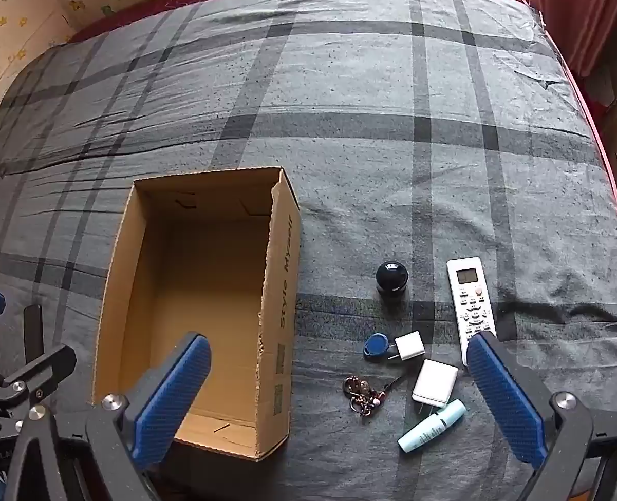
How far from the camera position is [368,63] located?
1.710 ft

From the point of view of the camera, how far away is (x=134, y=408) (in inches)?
2.99

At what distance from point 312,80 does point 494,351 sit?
561 mm

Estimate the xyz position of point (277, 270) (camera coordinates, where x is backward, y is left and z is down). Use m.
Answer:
(-0.314, 0.031, 0.020)

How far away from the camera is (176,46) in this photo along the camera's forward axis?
25.47 inches

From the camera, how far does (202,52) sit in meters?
0.620

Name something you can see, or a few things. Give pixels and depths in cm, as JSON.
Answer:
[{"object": "larger white adapter", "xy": [435, 381], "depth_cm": 32.0}, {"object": "pale tube", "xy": [432, 426], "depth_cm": 30.0}, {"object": "white remote", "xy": [471, 301], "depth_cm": 34.8}, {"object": "small white plug", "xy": [410, 345], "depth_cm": 33.9}, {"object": "blue tag", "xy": [377, 344], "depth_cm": 35.8}]

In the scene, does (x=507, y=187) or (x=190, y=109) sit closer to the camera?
(x=507, y=187)

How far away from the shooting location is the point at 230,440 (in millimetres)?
288

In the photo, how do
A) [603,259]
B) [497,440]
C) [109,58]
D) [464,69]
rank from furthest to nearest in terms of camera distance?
[109,58] → [464,69] → [603,259] → [497,440]

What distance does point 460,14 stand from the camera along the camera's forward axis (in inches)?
21.00

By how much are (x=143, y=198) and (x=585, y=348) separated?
64.0cm

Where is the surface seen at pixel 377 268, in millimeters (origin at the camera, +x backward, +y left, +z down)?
(-397, -88, 24)

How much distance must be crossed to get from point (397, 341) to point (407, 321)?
34 mm

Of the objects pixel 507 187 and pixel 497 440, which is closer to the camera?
pixel 497 440

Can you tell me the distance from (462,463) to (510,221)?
335 millimetres

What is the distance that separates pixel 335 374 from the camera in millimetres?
362

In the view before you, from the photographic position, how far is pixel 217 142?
1.671ft
